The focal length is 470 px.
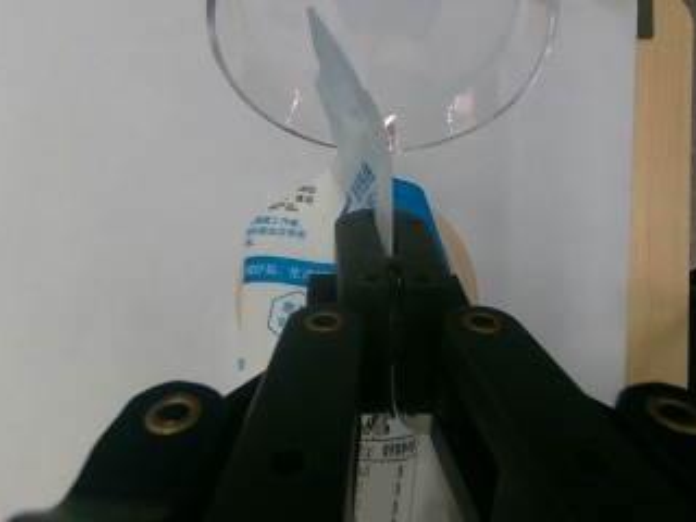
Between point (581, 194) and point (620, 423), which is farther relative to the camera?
point (581, 194)

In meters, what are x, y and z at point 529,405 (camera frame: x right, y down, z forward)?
(0.023, 0.019, 0.060)

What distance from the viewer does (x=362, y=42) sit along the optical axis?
0.889 ft

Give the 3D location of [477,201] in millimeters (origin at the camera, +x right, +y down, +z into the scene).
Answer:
(70, -33, 257)

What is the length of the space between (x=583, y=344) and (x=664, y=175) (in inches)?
4.68

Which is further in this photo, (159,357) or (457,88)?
(457,88)

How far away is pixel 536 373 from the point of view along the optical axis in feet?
0.219

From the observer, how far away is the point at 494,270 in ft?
0.821

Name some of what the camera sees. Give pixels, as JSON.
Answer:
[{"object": "clear bowl", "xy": [462, 66]}]

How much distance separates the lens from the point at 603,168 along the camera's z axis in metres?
0.264

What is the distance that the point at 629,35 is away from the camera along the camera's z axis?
10.96 inches

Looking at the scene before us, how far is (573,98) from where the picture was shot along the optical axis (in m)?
0.269

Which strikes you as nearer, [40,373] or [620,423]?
[620,423]

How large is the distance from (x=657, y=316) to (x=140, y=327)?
11.03 inches

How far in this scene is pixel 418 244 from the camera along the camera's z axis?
102mm

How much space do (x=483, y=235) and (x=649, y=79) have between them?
0.499 ft

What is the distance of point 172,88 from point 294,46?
73 mm

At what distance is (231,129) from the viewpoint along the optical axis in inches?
10.25
